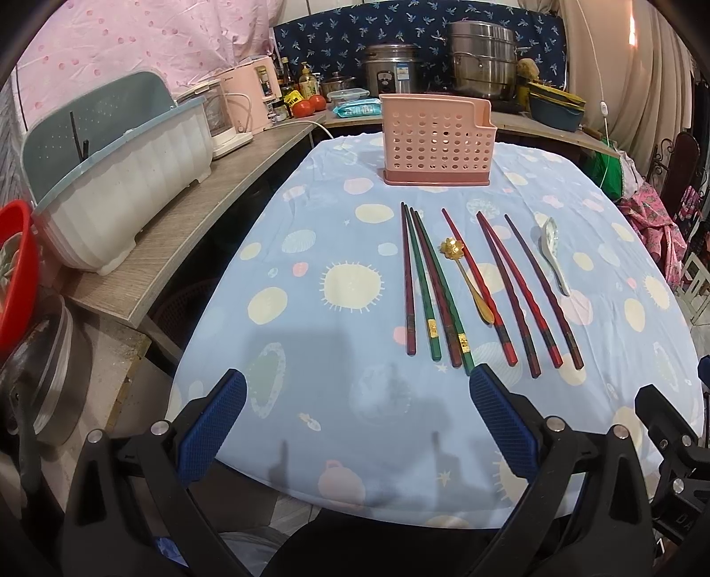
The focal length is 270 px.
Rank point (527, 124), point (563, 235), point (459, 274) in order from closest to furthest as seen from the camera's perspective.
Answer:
point (459, 274), point (563, 235), point (527, 124)

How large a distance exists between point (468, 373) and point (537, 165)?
1.727ft

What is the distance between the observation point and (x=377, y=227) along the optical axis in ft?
1.14

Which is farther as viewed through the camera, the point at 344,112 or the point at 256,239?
the point at 344,112

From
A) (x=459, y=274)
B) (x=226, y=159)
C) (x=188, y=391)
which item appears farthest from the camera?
(x=226, y=159)

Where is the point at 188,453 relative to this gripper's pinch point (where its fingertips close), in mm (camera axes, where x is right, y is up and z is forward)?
(-49, -14, -72)

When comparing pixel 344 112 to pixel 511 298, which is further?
pixel 344 112

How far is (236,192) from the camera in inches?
16.00

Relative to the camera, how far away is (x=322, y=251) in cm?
32.5

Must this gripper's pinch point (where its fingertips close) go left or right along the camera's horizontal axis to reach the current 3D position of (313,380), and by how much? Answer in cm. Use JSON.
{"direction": "left", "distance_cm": 3.4}

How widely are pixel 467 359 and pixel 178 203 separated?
0.53 meters

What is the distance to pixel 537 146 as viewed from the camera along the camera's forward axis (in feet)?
2.37

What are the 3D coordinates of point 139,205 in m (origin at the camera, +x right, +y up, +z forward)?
(-0.345, 0.131, 0.320)

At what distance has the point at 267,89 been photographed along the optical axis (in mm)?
655

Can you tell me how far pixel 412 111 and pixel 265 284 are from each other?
31.0cm

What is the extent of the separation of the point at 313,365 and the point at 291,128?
682 mm

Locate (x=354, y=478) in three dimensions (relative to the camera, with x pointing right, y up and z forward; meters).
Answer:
(-0.001, -0.134, 0.158)

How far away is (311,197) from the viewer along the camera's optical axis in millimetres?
417

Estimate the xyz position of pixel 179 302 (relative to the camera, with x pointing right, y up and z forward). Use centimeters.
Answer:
(-40.8, -3.3, 53.9)

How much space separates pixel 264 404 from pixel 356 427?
7.9cm

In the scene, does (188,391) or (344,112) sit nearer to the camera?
(188,391)

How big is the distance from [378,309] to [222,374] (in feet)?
0.54

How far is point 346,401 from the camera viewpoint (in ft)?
0.66

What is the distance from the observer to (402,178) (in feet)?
1.35

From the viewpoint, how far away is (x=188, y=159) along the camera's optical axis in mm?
401

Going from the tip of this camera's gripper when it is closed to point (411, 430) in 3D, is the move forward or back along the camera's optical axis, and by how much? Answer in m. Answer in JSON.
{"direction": "forward", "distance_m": 0.048}

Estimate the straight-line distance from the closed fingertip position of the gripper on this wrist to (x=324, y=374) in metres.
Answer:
0.10
